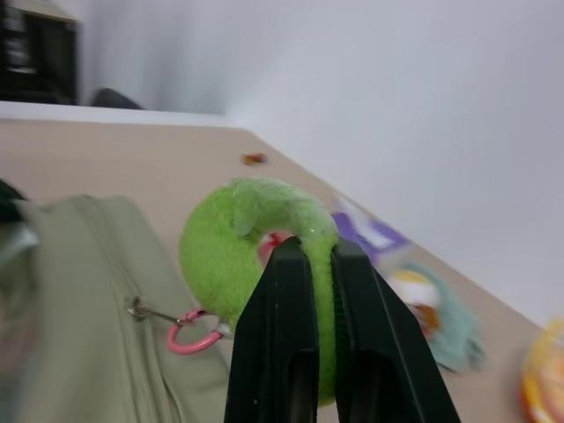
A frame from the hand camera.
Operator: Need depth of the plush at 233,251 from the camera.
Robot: 10.4 centimetres
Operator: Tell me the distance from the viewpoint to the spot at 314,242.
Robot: 8.7 centimetres
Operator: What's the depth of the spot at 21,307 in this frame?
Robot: 26.7 centimetres
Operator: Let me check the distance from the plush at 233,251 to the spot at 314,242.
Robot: 2.8 centimetres
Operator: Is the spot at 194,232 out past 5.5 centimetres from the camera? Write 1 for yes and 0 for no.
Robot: 1
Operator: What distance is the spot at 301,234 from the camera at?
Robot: 9.5 centimetres
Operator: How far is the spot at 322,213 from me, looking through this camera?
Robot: 9.6 centimetres
